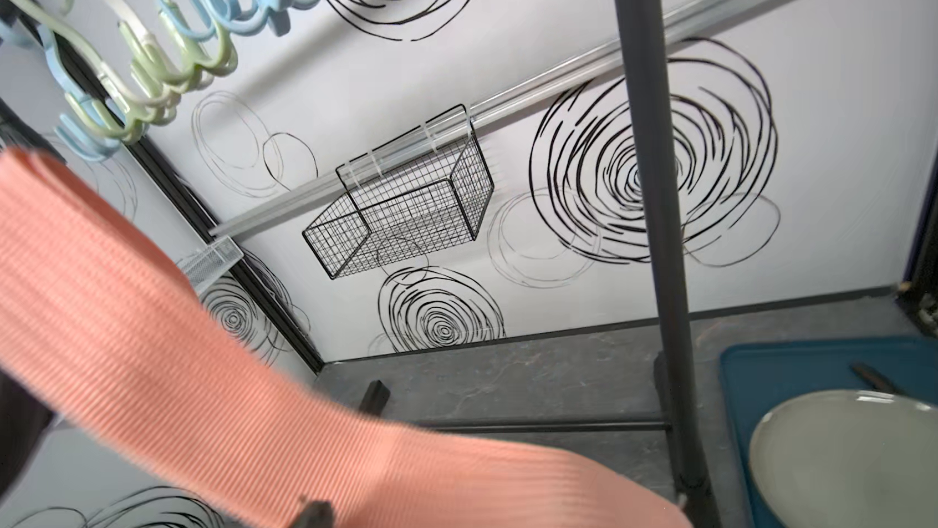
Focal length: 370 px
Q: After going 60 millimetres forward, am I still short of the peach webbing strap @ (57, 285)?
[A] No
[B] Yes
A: A
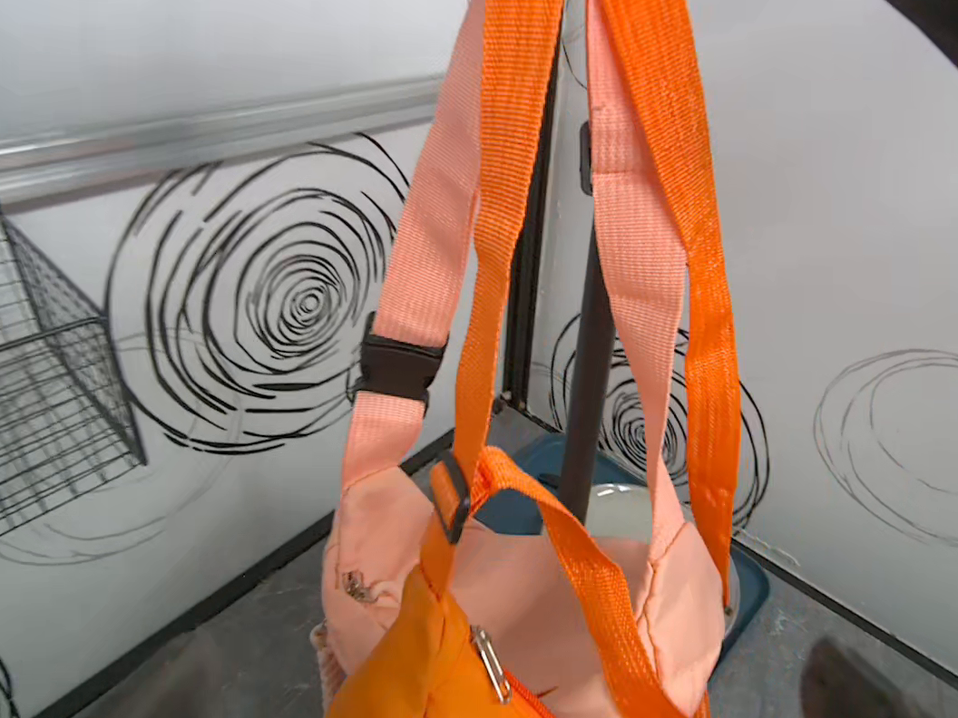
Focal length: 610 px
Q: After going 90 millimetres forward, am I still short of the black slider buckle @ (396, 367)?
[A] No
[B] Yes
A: B
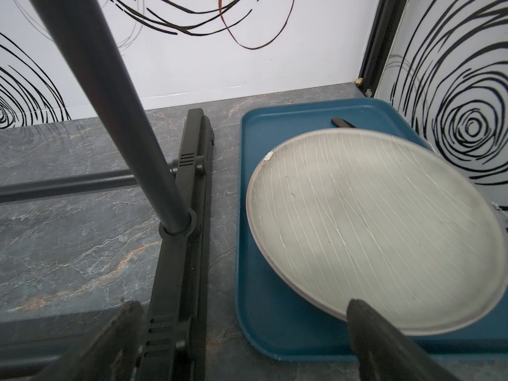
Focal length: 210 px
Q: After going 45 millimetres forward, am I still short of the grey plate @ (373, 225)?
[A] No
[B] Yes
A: B
